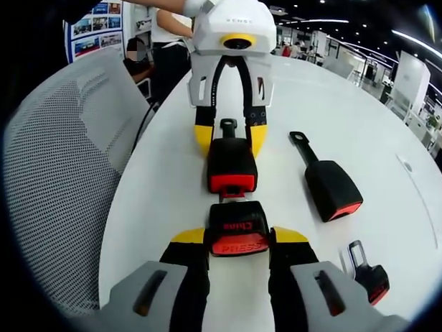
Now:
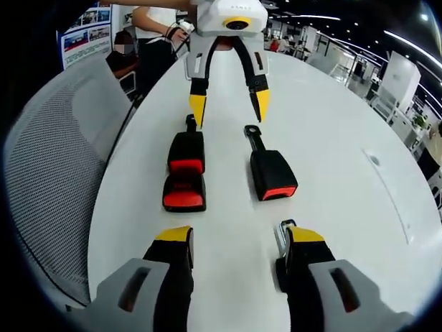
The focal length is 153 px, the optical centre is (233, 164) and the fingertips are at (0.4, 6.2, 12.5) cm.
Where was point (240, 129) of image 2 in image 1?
[284, 136]
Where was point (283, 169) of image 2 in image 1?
[347, 184]
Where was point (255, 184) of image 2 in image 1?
[315, 201]
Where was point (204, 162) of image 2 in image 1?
[257, 177]
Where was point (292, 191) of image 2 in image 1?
[356, 208]
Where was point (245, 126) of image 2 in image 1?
[289, 132]
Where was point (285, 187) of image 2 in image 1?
[352, 204]
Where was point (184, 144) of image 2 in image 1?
[226, 155]
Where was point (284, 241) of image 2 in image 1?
[352, 265]
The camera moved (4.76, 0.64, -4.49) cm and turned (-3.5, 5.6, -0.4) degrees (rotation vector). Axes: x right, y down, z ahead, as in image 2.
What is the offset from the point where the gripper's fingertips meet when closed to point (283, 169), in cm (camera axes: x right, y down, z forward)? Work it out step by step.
In image 1: (347, 184)
Lens distortion: too large to triangulate
Depth ≈ 19.4 cm
Right of the camera ≈ 6.6 cm
Down from the camera ≈ 0.7 cm
Offset = (right, down, depth) - fingertips = (6.6, 0.7, 19.4) - (0.4, 6.2, 12.5) = (6.2, -5.5, 6.9) cm
Would the fingertips close on that exact spot? no
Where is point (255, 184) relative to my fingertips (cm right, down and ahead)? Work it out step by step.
In image 1: (315, 201)
Lens distortion: too large to triangulate
Depth ≈ 20.3 cm
Right of the camera = (x - centre x) × depth / focal length = (255 - 233) × 20.3 / 153 = 2.9 cm
Down from the camera = (y - centre y) × depth / focal length = (184 - 164) × 20.3 / 153 = 2.7 cm
Offset = (right, down, depth) - fingertips = (2.9, 2.7, 20.3) - (0.4, 6.2, 12.5) = (2.5, -3.5, 7.8) cm
Would the fingertips close on that exact spot? no
